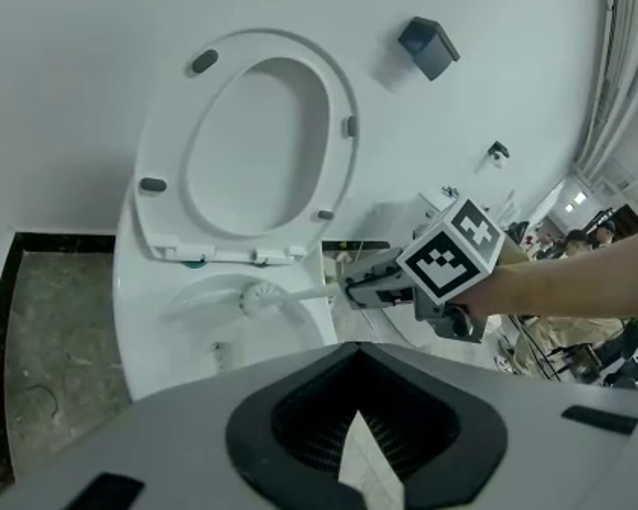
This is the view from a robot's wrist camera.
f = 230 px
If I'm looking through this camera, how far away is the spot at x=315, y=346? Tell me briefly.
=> The depth of the spot at x=315, y=346 is 48.8 cm.
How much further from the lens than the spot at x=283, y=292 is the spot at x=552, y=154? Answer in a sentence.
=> The front-to-back separation from the spot at x=283, y=292 back to the spot at x=552, y=154 is 128.5 cm.
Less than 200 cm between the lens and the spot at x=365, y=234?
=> yep
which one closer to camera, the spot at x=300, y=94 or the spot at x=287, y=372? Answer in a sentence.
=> Looking at the spot at x=300, y=94 and the spot at x=287, y=372, what sits nearer the lens is the spot at x=287, y=372.
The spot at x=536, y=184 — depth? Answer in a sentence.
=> The z-distance from the camera to the spot at x=536, y=184 is 231.5 cm.
